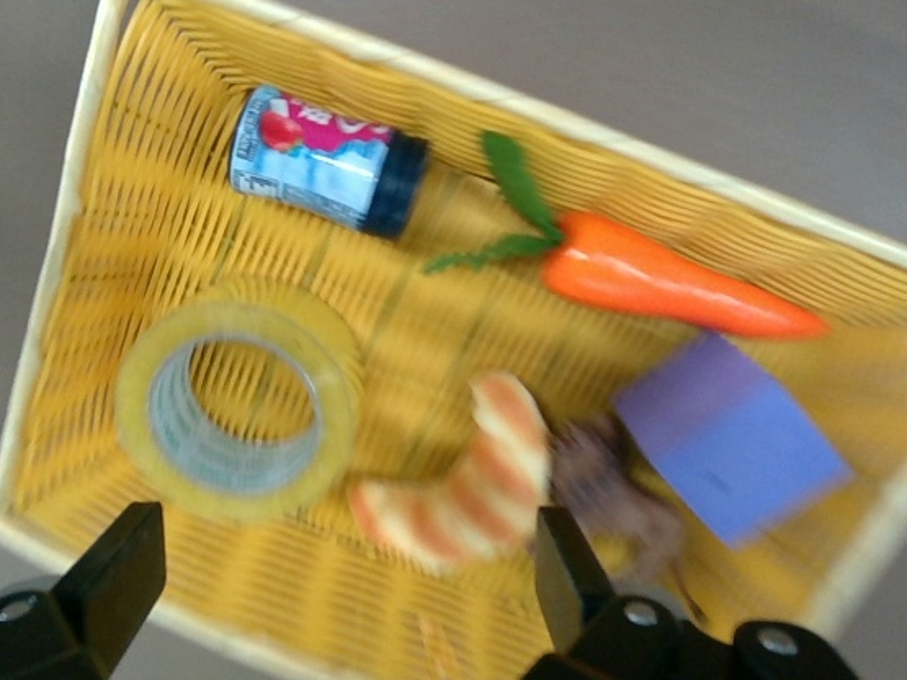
In a Ken Burns effect going from the toy carrot to the tape, does the view drift left or right? Answer: Left
In standard image coordinates, where y grows downward, which of the toy carrot or the tape has the larger y value? Answer: The tape
If you had to nudge the tape out of the gripper's reach, which direction, left or right, in the camera frame would you nudge it? Answer: Left
With the gripper at the image centre, which of its sides is more likely to bump the toy carrot, right or left? Answer: Right
In a NumPy image array indexed as img[row, col] with row 0 at the top, is the row index of the tape smaller than that of the toy carrot? Answer: No
